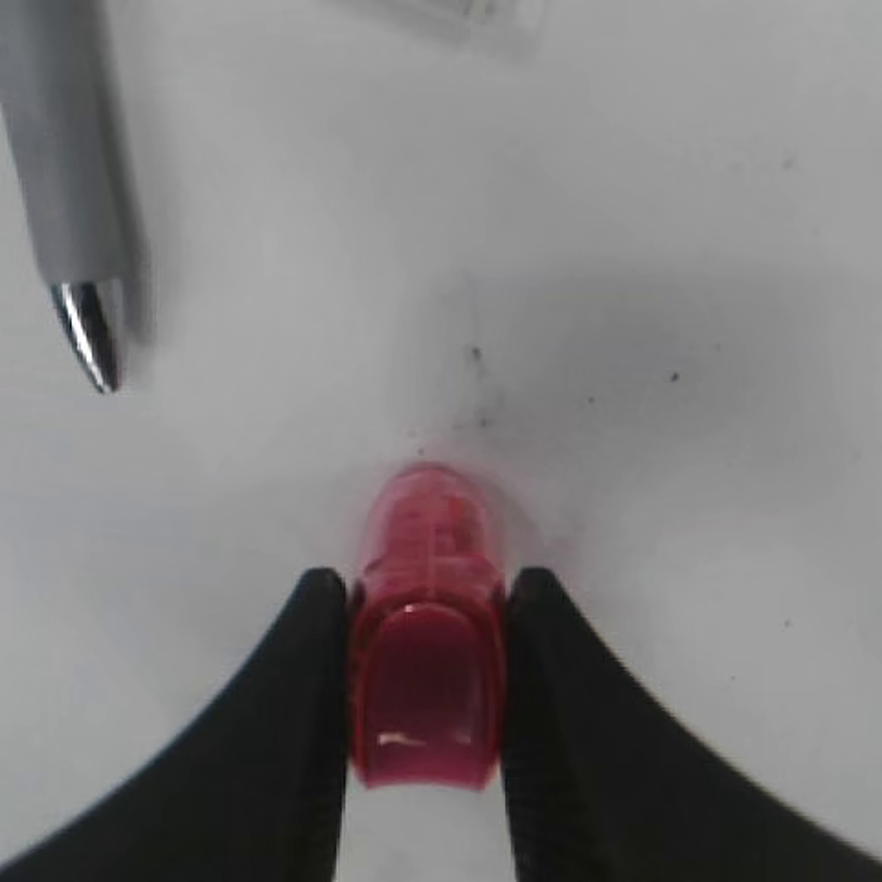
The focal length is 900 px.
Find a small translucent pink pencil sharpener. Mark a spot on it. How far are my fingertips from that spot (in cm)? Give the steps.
Where the fingertips would meet: at (420, 595), depth ≈ 12.1 cm
Small translucent pink pencil sharpener: at (427, 623), depth ≈ 10.2 cm
Ahead = object depth − fingertip depth = 10.2 − 12.1 = -1.9 cm
Right of the fingertips ≈ 0.1 cm
Down from the fingertips ≈ -0.1 cm
Straight-line distance = √(ahead² + right² + down²) = √((-1.9)² + 0.1² + (-0.1)²) = 1.9 cm
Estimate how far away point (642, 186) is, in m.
0.121
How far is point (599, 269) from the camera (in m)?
0.125
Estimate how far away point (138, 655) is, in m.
0.147
